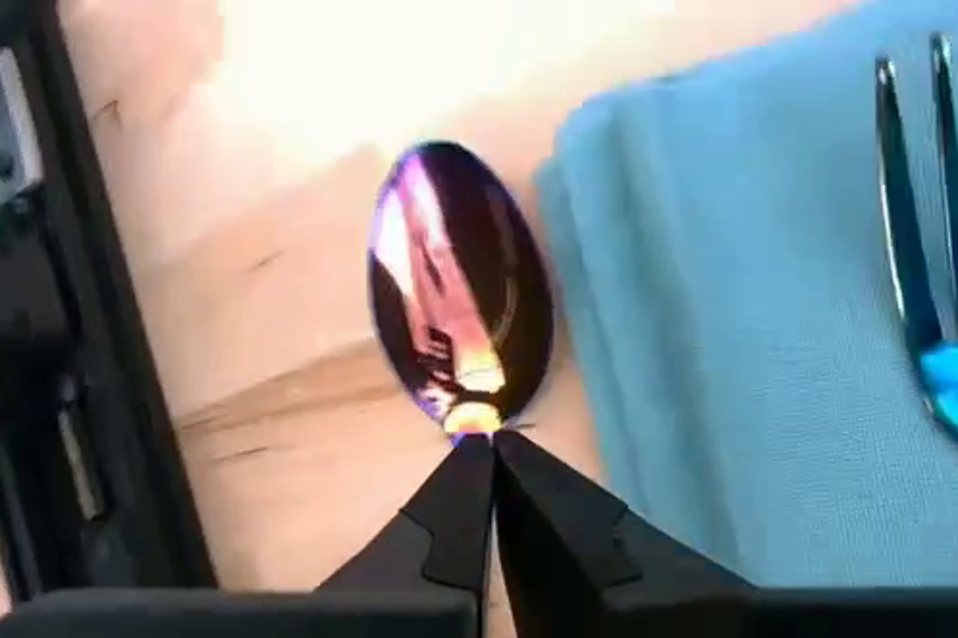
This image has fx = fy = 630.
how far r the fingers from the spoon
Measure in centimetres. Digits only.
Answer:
3.8
